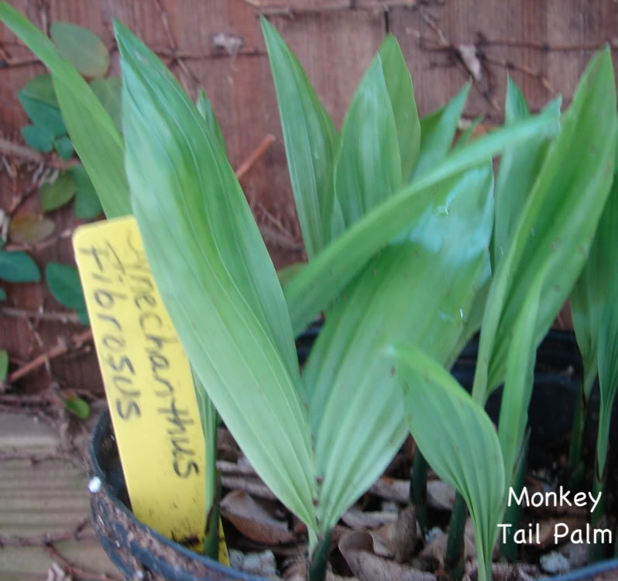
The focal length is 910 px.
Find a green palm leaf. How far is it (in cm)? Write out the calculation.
Position in the image: (215, 274)
Opposite edges: (122, 26), (312, 541)
Span in the image = √((312 − 122)² + (541 − 26)²) = 549 px
Real span ≈ 15.7 cm
Distance = focal length × real span ÷ span in the image = 910 × 15.7 ÷ 549 = 26.0 cm
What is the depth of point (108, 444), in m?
0.337
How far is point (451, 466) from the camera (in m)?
0.272
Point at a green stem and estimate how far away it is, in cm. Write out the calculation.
Position in the image: (515, 507)
Opposite edges: (507, 558), (529, 428)
Span in the image = √((529 − 507)² + (558 − 428)²) = 132 px
Real span ≈ 4.7 cm
Distance = focal length × real span ÷ span in the image = 910 × 4.7 ÷ 132 = 32.4 cm
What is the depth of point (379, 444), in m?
0.282
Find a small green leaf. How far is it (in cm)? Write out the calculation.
Position in the image: (393, 221)
Opposite edges: (288, 305), (546, 112)
Span in the image = √((546 − 288)² + (305 − 112)²) = 322 px
Real span ≈ 9.5 cm
Distance = focal length × real span ÷ span in the image = 910 × 9.5 ÷ 322 = 26.8 cm
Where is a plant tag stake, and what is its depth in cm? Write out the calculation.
Position in the image: (144, 383)
Opposite edges: (104, 222), (190, 548)
Span in the image = √((190 − 104)² + (548 − 222)²) = 337 px
Real span ≈ 11.0 cm
Distance = focal length × real span ÷ span in the image = 910 × 11.0 ÷ 337 = 29.7 cm
